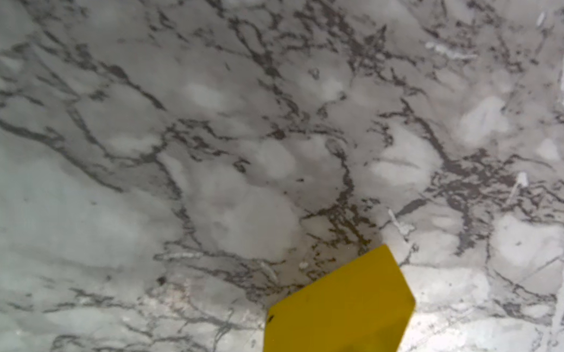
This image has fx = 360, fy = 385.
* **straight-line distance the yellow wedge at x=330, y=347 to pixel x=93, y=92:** 7.9 cm
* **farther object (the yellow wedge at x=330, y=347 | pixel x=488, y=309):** pixel x=488, y=309
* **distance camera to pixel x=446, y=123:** 9.5 cm
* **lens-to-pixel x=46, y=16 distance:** 9.0 cm
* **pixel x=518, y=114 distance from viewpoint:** 9.4 cm
